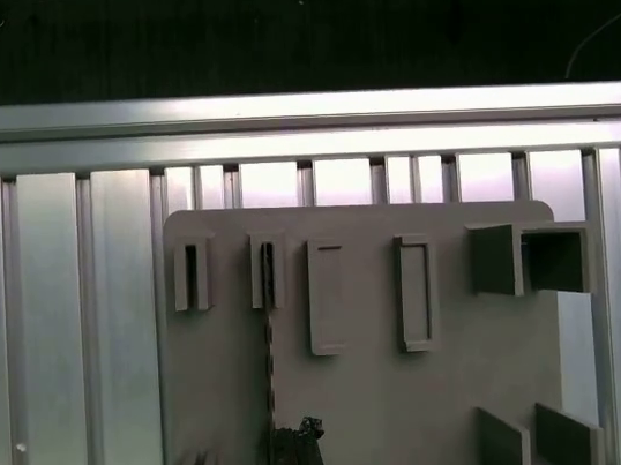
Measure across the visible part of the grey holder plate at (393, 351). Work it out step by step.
Actual span ≈ 21.1 cm
Opposite edges: (162, 370), (559, 360)
Apparent span = √((559 − 162)² + (370 − 360)²) = 397 px
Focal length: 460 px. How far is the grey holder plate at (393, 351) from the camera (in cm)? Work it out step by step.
Depth = focal length × actual span ÷ apparent span = 460 × 21.1 ÷ 397 = 24.4 cm
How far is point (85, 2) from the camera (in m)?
1.021
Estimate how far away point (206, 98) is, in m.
0.245
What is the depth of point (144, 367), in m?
0.241
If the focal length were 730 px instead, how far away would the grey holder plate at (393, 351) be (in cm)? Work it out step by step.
Depth = focal length × actual span ÷ apparent span = 730 × 21.1 ÷ 397 = 38.8 cm
